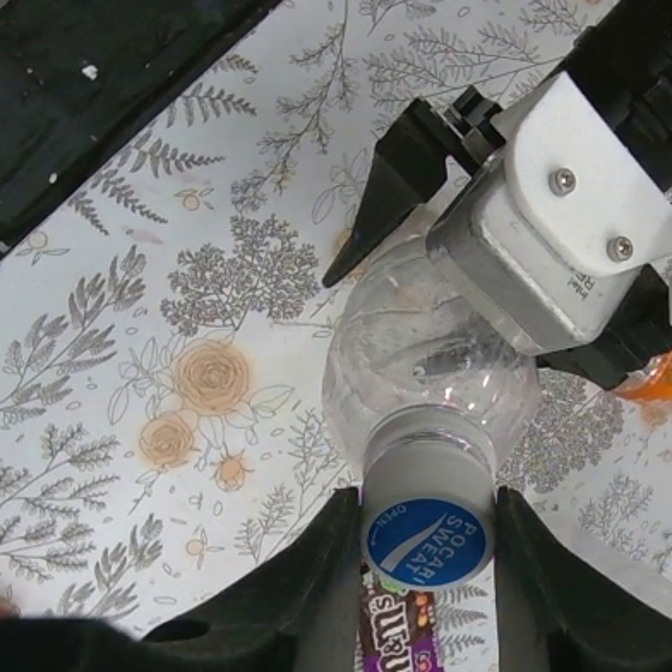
> can u tell if the purple candy pack near (400, 660) is left or right of gripper
Left
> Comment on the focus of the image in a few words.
Mostly clear, with blurry foreground fingers
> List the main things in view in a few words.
Pocari Sweat bottle, two grippers, M&M's pack, orange object, floral-print surface
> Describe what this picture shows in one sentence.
A gripper's black fingers are around the cap of a clear Pocari Sweat bottle above a white surface with a floral print, while another robotic gripper reaches in from the upper right and an M&M's pack lies below.
> Sideways adjustment for the blue cap near (426, 542)?
1 millimetre to the left
